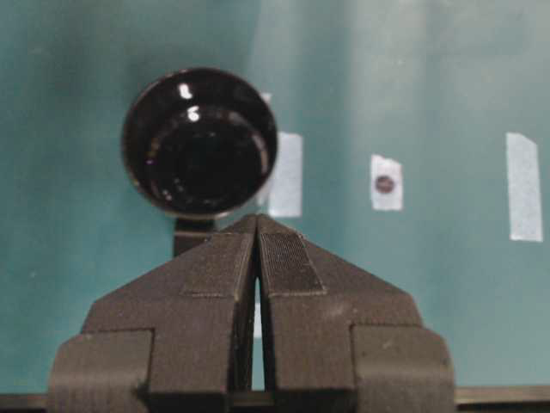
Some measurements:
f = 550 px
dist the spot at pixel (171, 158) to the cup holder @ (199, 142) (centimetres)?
around 1.8 centimetres

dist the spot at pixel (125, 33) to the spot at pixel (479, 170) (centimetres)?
around 22.1 centimetres

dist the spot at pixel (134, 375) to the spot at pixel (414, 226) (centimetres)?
around 25.6 centimetres

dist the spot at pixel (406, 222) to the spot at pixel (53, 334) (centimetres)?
around 20.2 centimetres

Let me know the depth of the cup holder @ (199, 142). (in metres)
around 0.300 metres

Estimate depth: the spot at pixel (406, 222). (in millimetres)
around 305 millimetres

